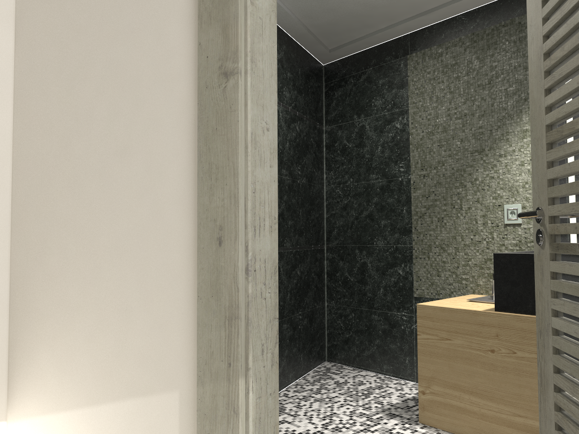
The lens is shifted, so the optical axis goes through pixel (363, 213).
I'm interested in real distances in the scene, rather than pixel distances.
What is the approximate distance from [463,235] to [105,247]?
2578 millimetres

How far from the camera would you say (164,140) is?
4.66 feet

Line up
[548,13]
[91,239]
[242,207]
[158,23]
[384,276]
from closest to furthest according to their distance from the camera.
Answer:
1. [242,207]
2. [158,23]
3. [91,239]
4. [548,13]
5. [384,276]

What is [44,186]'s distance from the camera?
1680 millimetres

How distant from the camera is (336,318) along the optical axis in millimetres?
4513

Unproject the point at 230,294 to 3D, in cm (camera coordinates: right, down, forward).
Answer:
(-34, 21, 127)

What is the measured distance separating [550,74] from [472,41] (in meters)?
1.95

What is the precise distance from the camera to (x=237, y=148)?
4.18 feet

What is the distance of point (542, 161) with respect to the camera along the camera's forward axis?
1815 mm

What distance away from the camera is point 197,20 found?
1377mm

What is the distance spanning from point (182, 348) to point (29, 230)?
2.66 ft

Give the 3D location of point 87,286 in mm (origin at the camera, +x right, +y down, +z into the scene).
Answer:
(-868, 230, 1554)

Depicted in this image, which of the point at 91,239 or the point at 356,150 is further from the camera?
the point at 356,150

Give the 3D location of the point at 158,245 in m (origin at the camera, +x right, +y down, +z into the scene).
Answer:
(-0.59, 0.09, 1.42)

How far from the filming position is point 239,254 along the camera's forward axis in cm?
126

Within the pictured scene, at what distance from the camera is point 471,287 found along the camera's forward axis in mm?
3546

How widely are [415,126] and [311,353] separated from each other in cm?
212

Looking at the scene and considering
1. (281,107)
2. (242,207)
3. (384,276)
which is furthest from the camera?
(384,276)

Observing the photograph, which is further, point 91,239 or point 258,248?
point 91,239

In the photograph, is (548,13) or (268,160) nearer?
(268,160)

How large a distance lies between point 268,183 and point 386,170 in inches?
112

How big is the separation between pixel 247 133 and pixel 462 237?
2576 mm

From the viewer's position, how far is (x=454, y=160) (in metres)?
3.67
